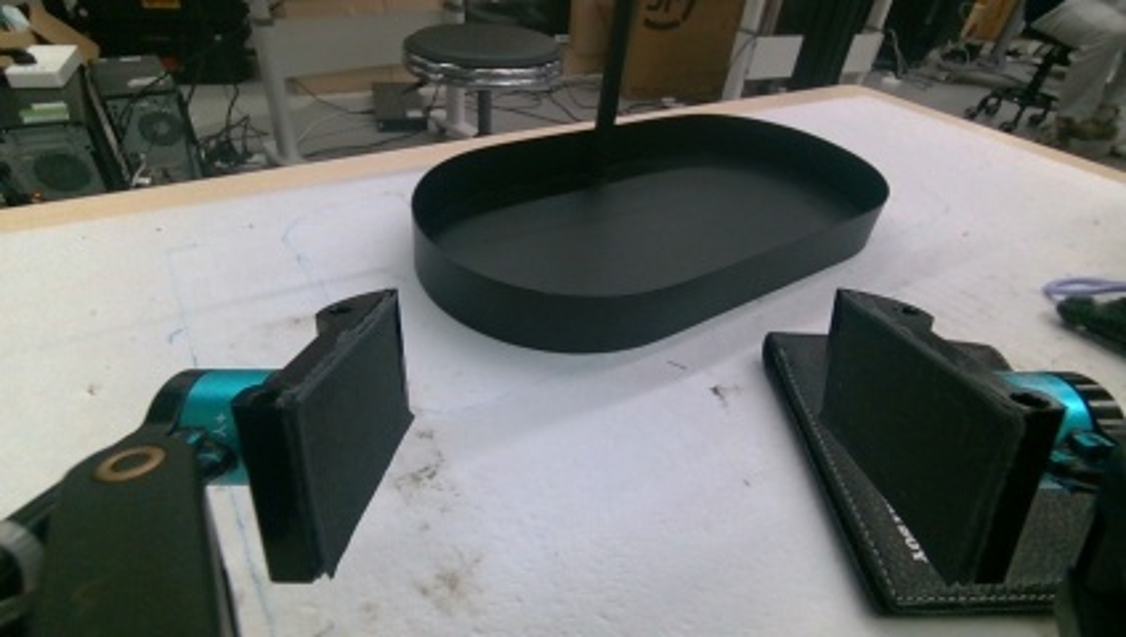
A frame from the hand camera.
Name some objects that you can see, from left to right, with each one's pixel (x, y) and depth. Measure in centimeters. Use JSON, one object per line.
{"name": "computer tower", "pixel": [54, 141], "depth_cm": 107.0}
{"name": "computer tower", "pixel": [150, 118], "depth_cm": 127.9}
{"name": "black round stool", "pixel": [482, 59], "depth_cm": 100.9}
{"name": "black oval tray", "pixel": [572, 242], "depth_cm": 30.9}
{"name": "cardboard box", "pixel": [574, 65], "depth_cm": 262.2}
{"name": "cardboard box", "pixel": [678, 51], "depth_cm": 233.0}
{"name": "black leather case", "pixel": [893, 564], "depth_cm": 16.8}
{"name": "office chair", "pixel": [1031, 94], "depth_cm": 273.2}

